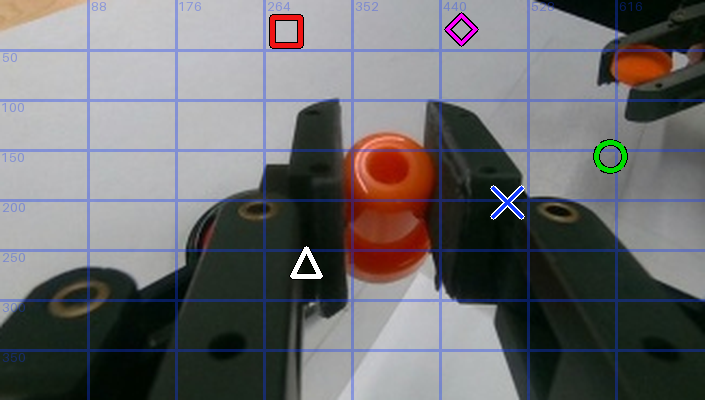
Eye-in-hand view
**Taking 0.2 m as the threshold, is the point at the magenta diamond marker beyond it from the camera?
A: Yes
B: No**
A

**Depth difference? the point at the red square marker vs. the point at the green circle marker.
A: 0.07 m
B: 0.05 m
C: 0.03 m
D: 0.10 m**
B

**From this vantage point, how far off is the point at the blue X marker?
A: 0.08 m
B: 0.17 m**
A

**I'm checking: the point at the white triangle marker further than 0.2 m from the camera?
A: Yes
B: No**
B

